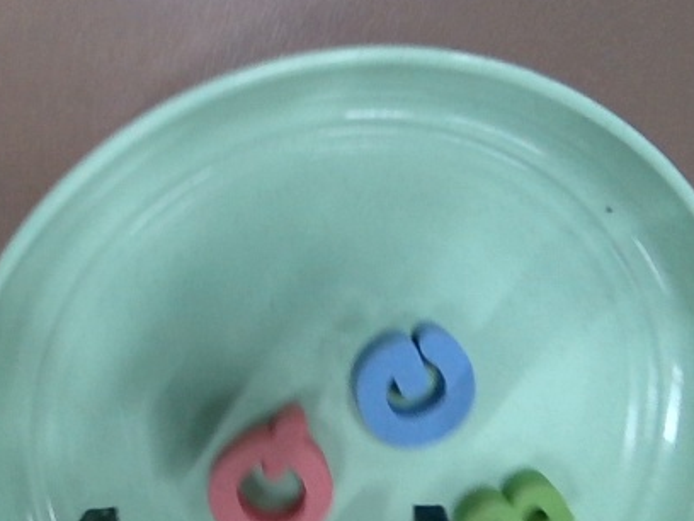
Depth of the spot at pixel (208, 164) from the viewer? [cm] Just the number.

15.1

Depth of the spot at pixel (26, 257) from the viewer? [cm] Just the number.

13.3

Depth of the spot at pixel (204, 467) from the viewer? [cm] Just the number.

17.2

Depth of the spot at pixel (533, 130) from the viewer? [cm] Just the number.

15.5

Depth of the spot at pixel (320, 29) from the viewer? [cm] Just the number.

15.9

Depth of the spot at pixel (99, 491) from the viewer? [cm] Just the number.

16.5

